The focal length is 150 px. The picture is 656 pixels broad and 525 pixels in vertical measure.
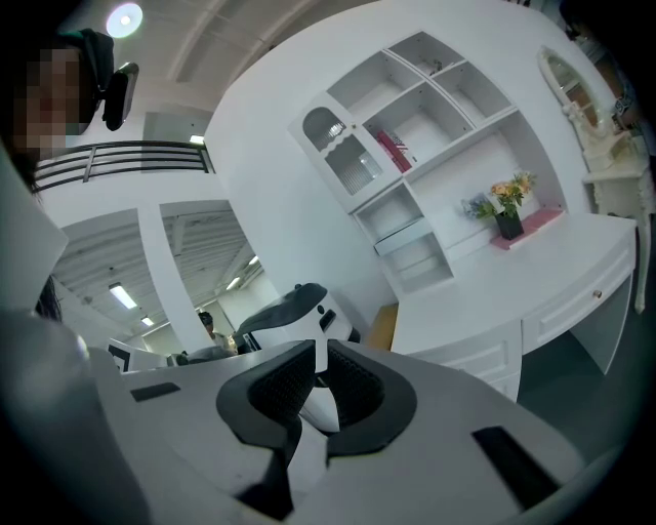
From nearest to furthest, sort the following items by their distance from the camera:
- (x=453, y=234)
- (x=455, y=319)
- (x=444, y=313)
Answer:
(x=455, y=319), (x=444, y=313), (x=453, y=234)

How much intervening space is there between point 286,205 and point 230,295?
6.623 m

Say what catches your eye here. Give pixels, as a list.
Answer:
- small flower pot (508, 221)

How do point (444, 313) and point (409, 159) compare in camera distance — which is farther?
point (409, 159)

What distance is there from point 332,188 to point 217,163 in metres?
1.984

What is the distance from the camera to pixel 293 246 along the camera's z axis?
133.7cm

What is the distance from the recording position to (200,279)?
375.5cm

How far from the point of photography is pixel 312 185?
1.087 metres

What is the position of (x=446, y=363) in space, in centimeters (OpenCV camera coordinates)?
(37.9, 31.7, 36.9)

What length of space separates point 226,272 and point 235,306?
2.296m

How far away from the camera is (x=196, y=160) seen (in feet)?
5.458

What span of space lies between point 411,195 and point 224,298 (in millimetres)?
7954

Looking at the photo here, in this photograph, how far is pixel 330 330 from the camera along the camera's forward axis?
33.29 inches

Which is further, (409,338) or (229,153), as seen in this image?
(229,153)

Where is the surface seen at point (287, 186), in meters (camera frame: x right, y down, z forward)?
(-0.330, -0.647, 1.192)

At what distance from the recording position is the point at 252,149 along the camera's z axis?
4.114 ft

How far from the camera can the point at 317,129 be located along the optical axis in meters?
0.691

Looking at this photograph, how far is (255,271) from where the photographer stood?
494.0 centimetres
